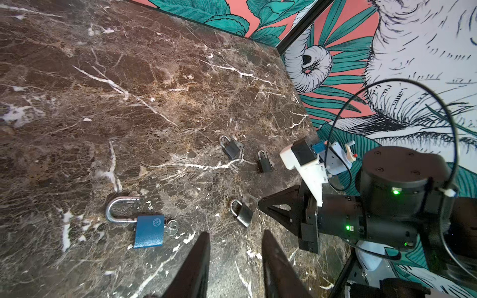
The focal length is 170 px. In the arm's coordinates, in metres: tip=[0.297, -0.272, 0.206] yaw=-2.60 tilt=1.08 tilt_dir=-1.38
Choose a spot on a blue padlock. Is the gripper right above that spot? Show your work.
Blue padlock: pixel (149, 231)
Spot straight below the gripper: (157, 243)
Error right in the image: about -0.013 m
Error up in the image: about 0.014 m
Image right, in the arm's axes = (cos(yaw), sin(yaw)) = (cos(-2.60), sin(-2.60)) = (-0.857, -0.516)
Image up, in the arm's axes = (-sin(yaw), cos(yaw)) = (0.516, -0.857)
Move = error right * image right + error up * image up = -0.013 * (-0.857, -0.516) + 0.014 * (0.516, -0.857) = (0.018, -0.005) m
Target = tip + move = (0.297, -0.272) + (0.018, -0.005) = (0.315, -0.277) m
Distance to move = sqrt(0.018^2 + (-0.005)^2) = 0.019 m
Lined up (within 0.02 m)? 0.019 < 0.02, so yes
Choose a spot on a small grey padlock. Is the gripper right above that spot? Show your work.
Small grey padlock: pixel (242, 212)
Spot straight below the gripper: (157, 243)
Error right in the image: about 0.143 m
Error up in the image: about 0.047 m
Image right, in the arm's axes = (cos(yaw), sin(yaw)) = (cos(-2.60), sin(-2.60)) = (-0.857, -0.516)
Image up, in the arm's axes = (-sin(yaw), cos(yaw)) = (0.516, -0.857)
Move = error right * image right + error up * image up = 0.143 * (-0.857, -0.516) + 0.047 * (0.516, -0.857) = (-0.098, -0.114) m
Target = tip + move = (0.297, -0.272) + (-0.098, -0.114) = (0.199, -0.386) m
Distance to move = sqrt((-0.098)^2 + (-0.114)^2) = 0.150 m
Lined up (within 0.02 m)? 0.150 >= 0.02, so no
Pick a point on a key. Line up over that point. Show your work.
Key: pixel (170, 227)
Spot straight below the gripper: (157, 243)
Error right in the image: about 0.017 m
Error up in the image: about 0.019 m
Image right, in the arm's axes = (cos(yaw), sin(yaw)) = (cos(-2.60), sin(-2.60)) = (-0.857, -0.516)
Image up, in the arm's axes = (-sin(yaw), cos(yaw)) = (0.516, -0.857)
Move = error right * image right + error up * image up = 0.017 * (-0.857, -0.516) + 0.019 * (0.516, -0.857) = (-0.005, -0.025) m
Target = tip + move = (0.297, -0.272) + (-0.005, -0.025) = (0.292, -0.297) m
Distance to move = sqrt((-0.005)^2 + (-0.025)^2) = 0.025 m
Lined up before moving (within 0.02 m)? 0.025 >= 0.02, so no
